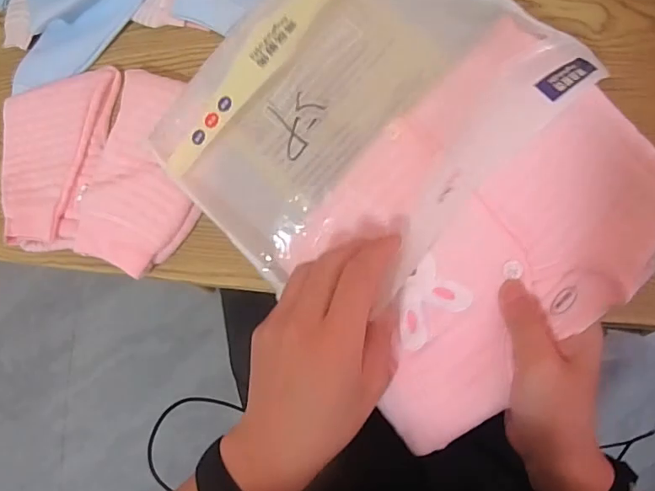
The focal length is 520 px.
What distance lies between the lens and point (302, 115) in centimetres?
37.2

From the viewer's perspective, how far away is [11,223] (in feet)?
1.458

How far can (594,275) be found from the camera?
0.279 meters

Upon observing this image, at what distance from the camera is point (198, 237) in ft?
1.423

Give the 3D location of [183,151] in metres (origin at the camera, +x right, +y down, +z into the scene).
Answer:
(-0.117, -0.078, 0.407)

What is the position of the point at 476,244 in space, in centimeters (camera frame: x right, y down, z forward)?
(9.5, -0.1, 32.2)

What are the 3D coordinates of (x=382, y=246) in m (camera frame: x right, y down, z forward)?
(0.032, 0.001, 0.300)

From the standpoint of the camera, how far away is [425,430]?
0.309m

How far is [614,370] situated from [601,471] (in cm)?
84.7

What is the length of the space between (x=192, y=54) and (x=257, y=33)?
118 millimetres

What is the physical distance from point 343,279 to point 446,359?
88 mm

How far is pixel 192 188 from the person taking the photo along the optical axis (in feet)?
1.347

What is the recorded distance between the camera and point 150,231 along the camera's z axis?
0.413 m

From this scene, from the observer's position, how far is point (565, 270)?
0.300 metres

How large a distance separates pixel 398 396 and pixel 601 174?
187 mm

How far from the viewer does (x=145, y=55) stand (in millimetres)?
487
